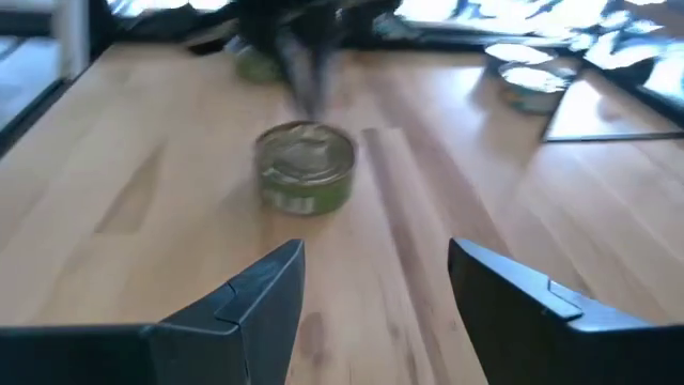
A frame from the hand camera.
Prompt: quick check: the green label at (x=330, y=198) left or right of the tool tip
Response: left

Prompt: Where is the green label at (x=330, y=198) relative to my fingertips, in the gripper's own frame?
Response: left: 2.4 centimetres / down: 4.1 centimetres / forward: 15.0 centimetres

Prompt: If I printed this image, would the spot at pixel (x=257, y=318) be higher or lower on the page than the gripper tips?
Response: lower

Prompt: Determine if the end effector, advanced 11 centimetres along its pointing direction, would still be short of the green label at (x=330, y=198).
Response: yes

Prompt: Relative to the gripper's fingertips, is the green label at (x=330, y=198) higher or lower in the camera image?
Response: higher

